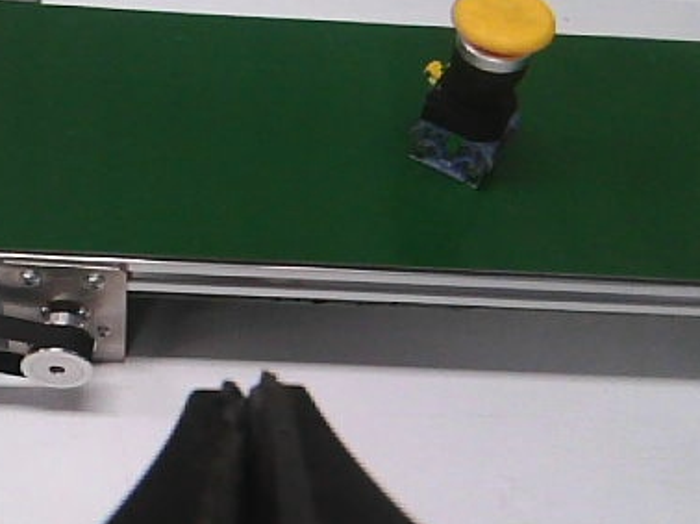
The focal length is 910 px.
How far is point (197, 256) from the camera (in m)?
0.35
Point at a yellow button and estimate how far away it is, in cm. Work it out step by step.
Pixel: (502, 19)
Opposite edges: (454, 20), (554, 20)
Apparent size = 554 - 454 = 100 px
Physical size ≈ 3.7 cm
Depth = focal length · physical size / apparent size = 910 · 3.7 / 100 = 33.7 cm
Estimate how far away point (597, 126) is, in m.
0.41
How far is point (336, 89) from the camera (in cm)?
41.1
